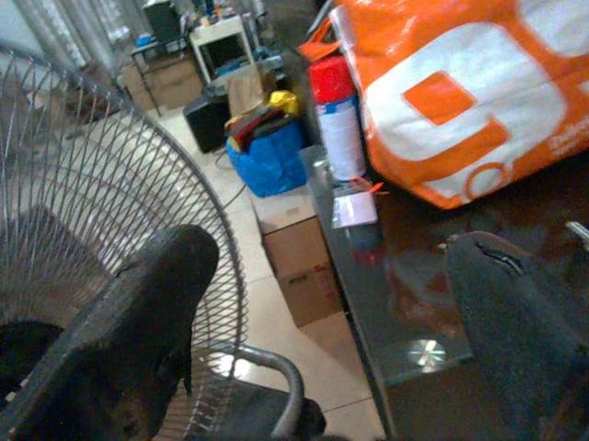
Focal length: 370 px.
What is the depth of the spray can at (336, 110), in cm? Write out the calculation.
Actual span ≈ 18.3 cm
Edge pixels: (326, 58), (351, 178)
Span in pixels = sqrt((351 - 326)^2 + (178 - 58)^2) = 123 px
Distance = focal length * actual span / span in pixels = 370 * 18.3 / 123 = 55.0 cm
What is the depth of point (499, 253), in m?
0.080
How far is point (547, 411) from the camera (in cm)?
6.4
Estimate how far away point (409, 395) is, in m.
0.335
